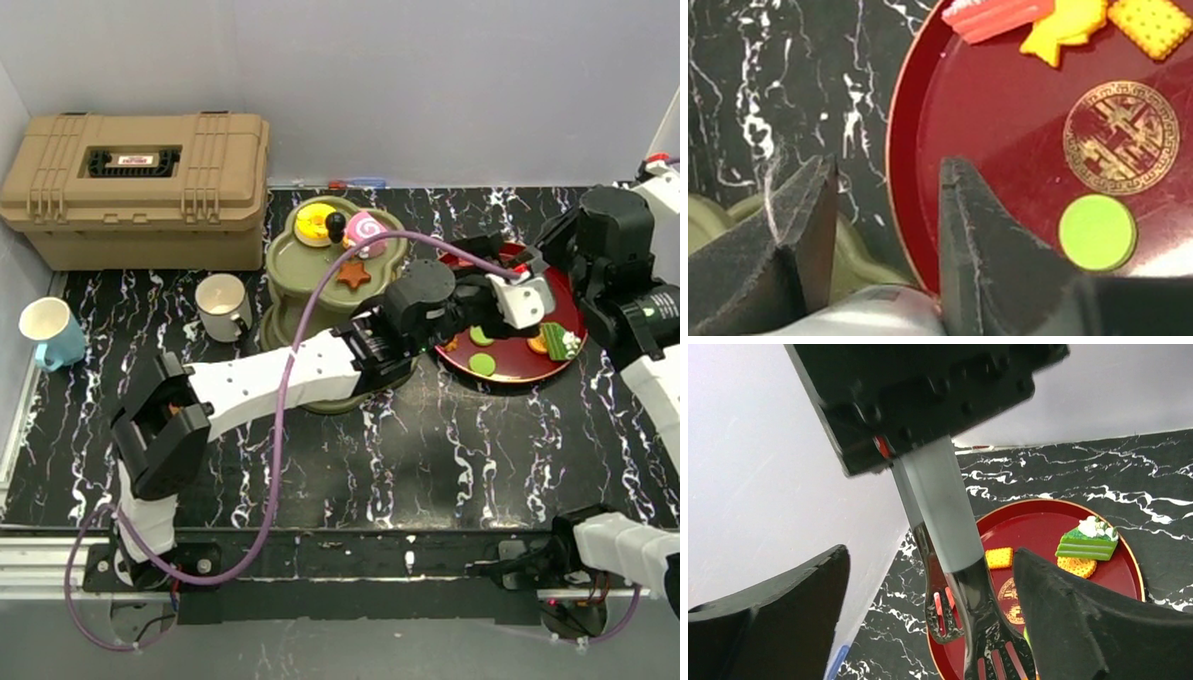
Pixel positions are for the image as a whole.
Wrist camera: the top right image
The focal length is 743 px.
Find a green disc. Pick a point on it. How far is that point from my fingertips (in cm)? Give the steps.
Where the fingertips would meet: pixel (886, 175), depth ≈ 14.9 cm
Green disc: pixel (1096, 231), depth ≈ 43.5 cm
Ahead = object depth − fingertip depth = 43.5 − 14.9 = 28.6 cm
Right of the fingertips ≈ 10.9 cm
Down from the fingertips ≈ 6.7 cm
Total distance = √(ahead² + right² + down²) = √(28.6² + 10.9² + 6.7²) = 31.3 cm
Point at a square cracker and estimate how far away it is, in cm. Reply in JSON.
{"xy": [1149, 18], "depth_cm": 45.1}
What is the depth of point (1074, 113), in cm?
46.7
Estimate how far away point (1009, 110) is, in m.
0.49
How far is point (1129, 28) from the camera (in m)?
0.46
